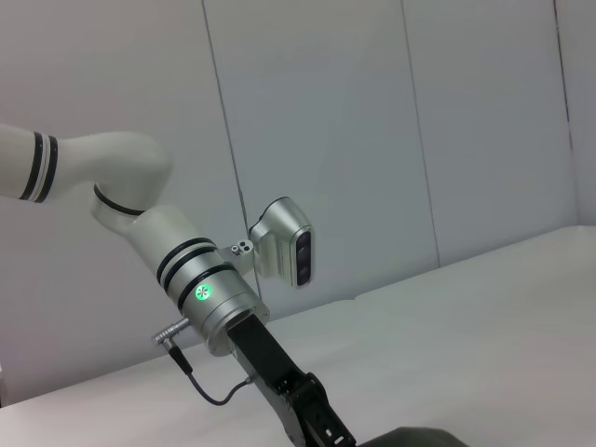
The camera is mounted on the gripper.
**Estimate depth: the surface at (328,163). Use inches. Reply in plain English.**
Looking through the camera, the surface at (328,163) is about 39.9 in away.

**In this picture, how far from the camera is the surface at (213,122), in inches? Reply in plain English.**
The range from the camera to the surface at (213,122) is 36.4 in.

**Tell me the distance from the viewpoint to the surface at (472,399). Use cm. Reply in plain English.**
The camera is separated from the surface at (472,399) by 55.1 cm.

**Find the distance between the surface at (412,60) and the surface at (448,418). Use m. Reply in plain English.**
The 3D distance between the surface at (412,60) and the surface at (448,418) comes to 0.739 m.

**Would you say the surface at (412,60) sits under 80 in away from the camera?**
yes

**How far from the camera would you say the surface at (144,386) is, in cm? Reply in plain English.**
In this image, the depth of the surface at (144,386) is roughly 75.6 cm.

